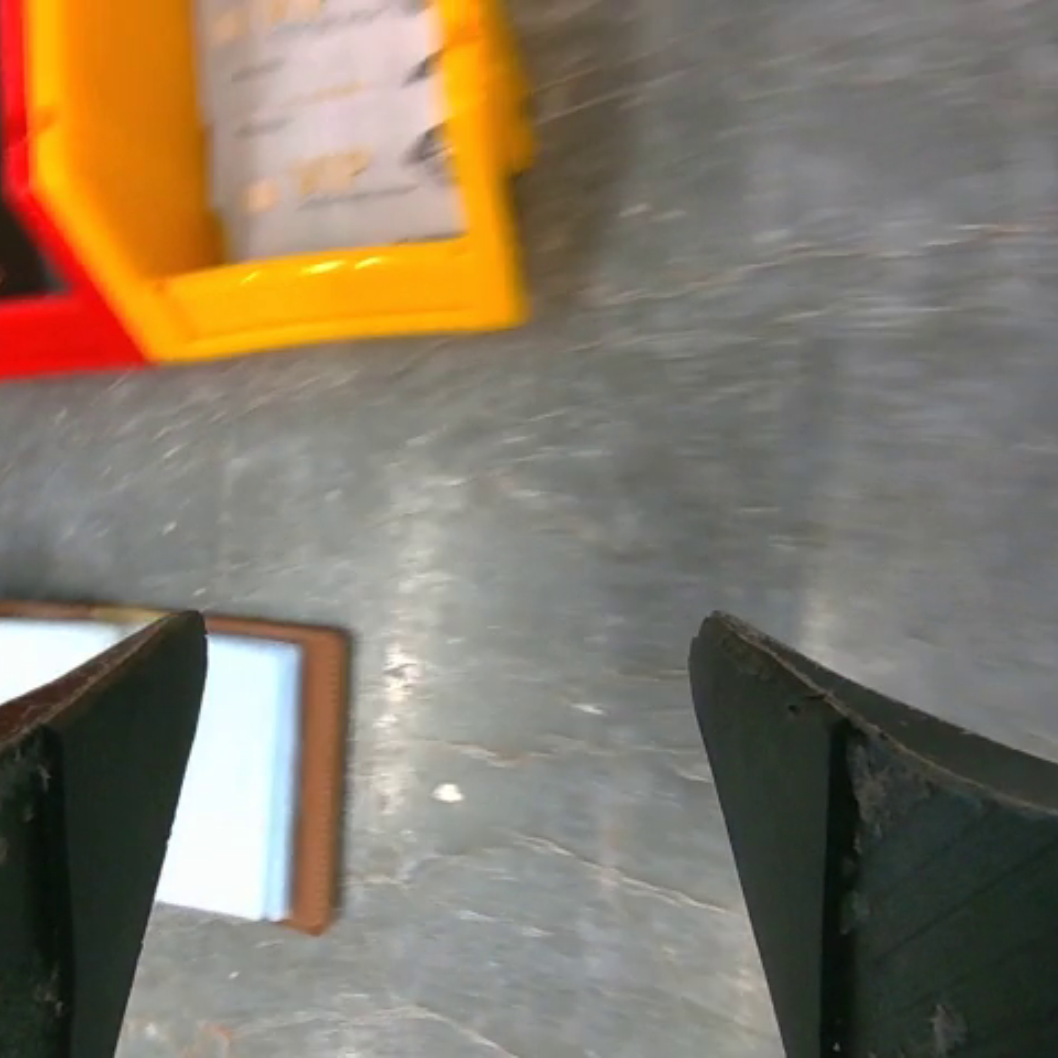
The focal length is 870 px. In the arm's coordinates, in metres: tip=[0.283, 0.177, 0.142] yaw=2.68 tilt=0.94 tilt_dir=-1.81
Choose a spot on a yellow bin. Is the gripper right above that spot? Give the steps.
Yellow bin: at (111, 67)
Going straight down, the gripper lands at: (565, 596)
Error right in the image ≈ -0.120 m
Error up in the image ≈ 0.155 m
Image right, in the arm's axes = (cos(yaw), sin(yaw)) = (cos(2.68), sin(2.68)) = (-0.895, 0.445)
Image up, in the arm's axes = (-sin(yaw), cos(yaw)) = (-0.445, -0.895)
Move = error right · image right + error up · image up = -0.120 · (-0.895, 0.445) + 0.155 · (-0.445, -0.895) = (0.038, -0.192) m
Target = tip + move = (0.283, 0.177) + (0.038, -0.192) = (0.321, -0.015) m
Length of the move = √(0.038² + (-0.192)²) = 0.196 m
Lined up (within 0.02 m)? 0.196 ≥ 0.02, so no
